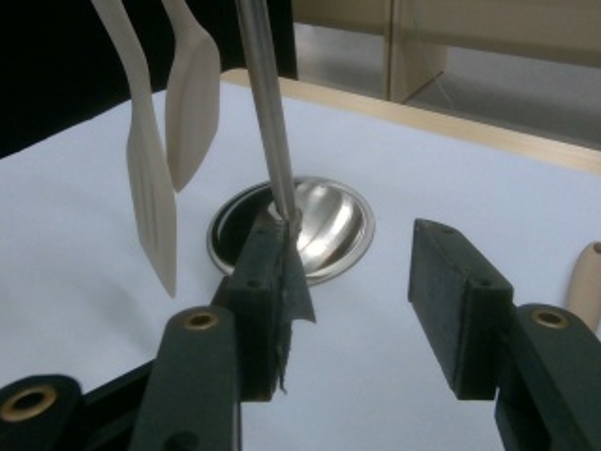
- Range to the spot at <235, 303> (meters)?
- 0.076 m
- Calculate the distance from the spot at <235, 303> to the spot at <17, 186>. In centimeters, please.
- 48.5 cm
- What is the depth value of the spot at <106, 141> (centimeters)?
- 51.3 cm
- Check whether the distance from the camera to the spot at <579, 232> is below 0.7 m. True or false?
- True
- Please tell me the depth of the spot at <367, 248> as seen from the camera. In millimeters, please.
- 335 mm
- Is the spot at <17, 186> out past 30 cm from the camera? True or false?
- True
